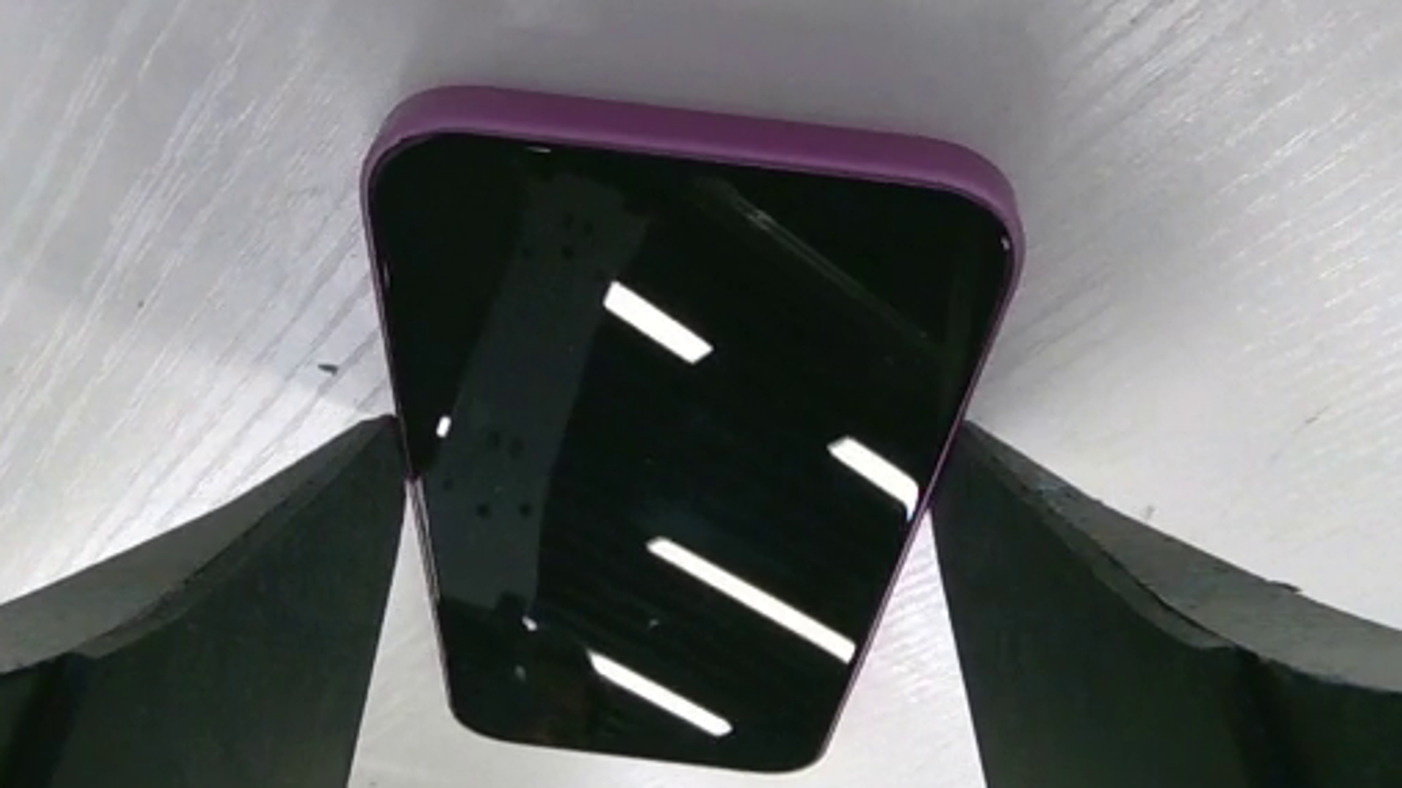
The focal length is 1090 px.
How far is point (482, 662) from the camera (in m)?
0.184
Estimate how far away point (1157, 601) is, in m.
0.084
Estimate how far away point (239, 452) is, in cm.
16.9
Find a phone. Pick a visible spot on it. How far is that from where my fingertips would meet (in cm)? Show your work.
Where the fingertips would meet: pixel (665, 441), depth: about 14.9 cm
Phone: pixel (687, 338), depth: about 12.8 cm
Forward = object depth - fingertip depth = 12.8 - 14.9 = -2.1 cm
Right of the fingertips: about 0.3 cm
Down from the fingertips: about -1.4 cm
Distance = sqrt(forward^2 + right^2 + down^2) = sqrt((-2.1)^2 + 0.3^2 + (-1.4)^2) = 2.5 cm
